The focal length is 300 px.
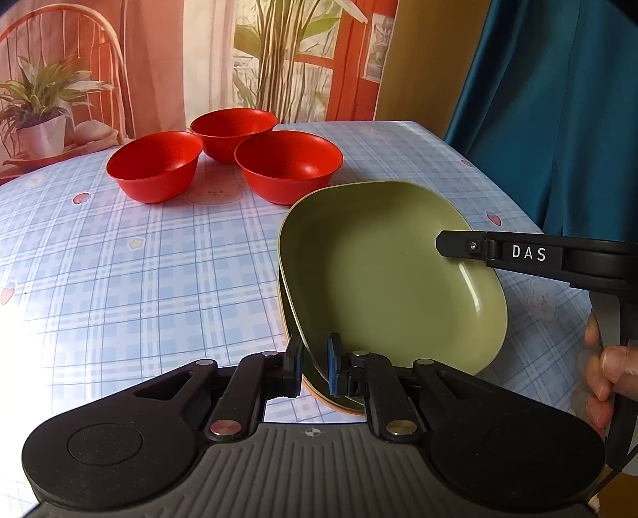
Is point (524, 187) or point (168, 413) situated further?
point (524, 187)

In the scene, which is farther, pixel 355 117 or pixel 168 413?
pixel 355 117

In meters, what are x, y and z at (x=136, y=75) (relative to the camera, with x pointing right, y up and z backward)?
(-0.331, 0.362, -0.397)

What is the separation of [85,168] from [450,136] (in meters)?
0.821

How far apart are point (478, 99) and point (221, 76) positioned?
0.597 m

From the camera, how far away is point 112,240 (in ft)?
0.859

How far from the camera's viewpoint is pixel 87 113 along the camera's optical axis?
405mm

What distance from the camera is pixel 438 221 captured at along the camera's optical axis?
0.209m

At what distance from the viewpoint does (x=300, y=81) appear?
501mm

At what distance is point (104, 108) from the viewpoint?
417 millimetres

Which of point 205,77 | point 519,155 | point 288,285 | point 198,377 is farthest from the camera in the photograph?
point 205,77

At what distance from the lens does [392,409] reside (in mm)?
66

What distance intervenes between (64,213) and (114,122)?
0.967 ft

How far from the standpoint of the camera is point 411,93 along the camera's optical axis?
1.929 feet

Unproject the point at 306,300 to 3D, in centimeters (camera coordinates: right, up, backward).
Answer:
(-0.4, -1.8, -16.7)

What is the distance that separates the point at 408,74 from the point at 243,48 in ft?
1.176

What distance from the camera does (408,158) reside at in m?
0.450

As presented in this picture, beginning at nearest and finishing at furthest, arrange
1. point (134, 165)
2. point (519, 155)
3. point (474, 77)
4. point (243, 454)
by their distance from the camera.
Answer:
point (243, 454) < point (134, 165) < point (519, 155) < point (474, 77)

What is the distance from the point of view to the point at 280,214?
315mm

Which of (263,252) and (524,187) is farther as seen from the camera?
(524,187)

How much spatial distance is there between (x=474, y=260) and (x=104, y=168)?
1.572 feet

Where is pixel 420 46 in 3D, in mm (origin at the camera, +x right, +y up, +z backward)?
(240, 500, -499)

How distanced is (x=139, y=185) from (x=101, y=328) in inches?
5.78
